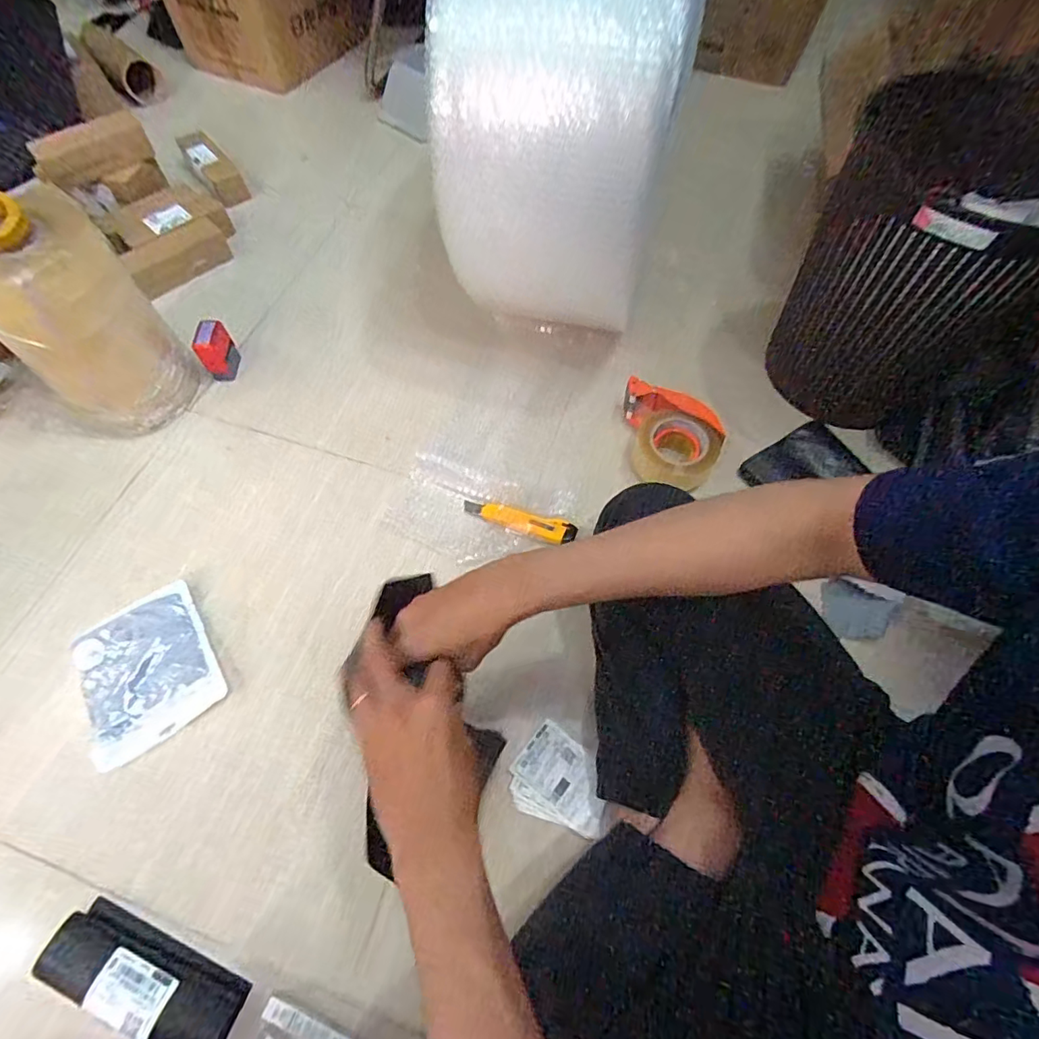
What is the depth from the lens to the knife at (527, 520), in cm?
78.2
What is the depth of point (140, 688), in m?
0.666
